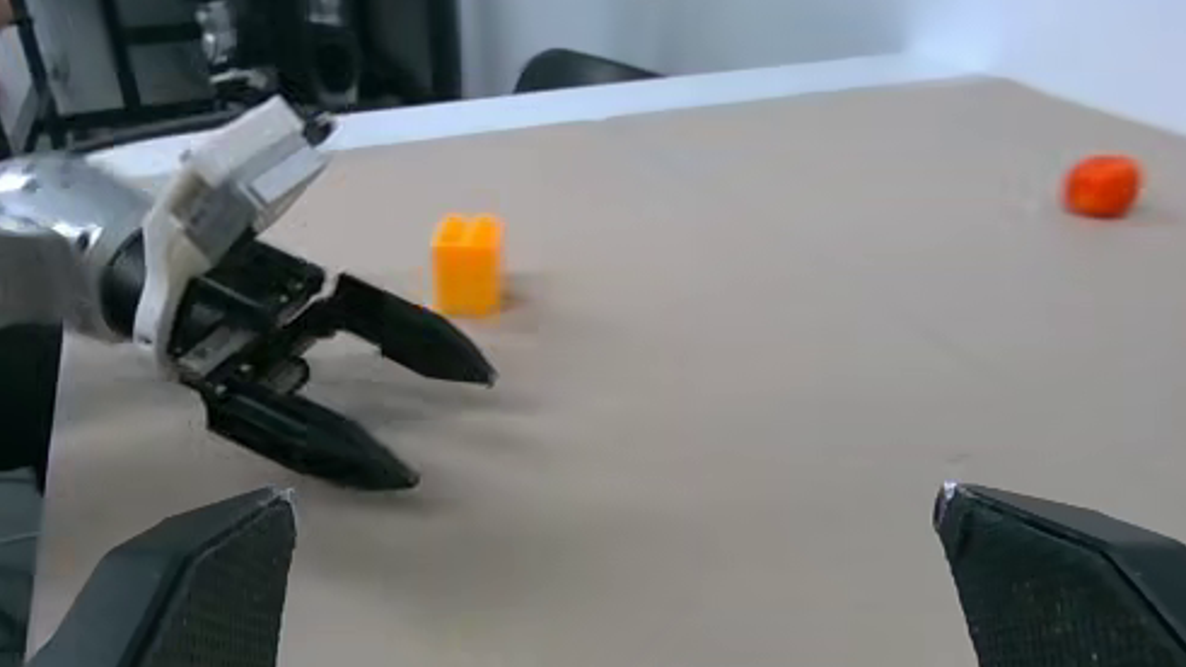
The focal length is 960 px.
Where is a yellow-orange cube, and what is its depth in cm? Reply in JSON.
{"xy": [467, 250], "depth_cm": 45.0}
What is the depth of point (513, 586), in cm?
30.2
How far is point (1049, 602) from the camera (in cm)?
8.1
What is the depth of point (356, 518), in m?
0.332
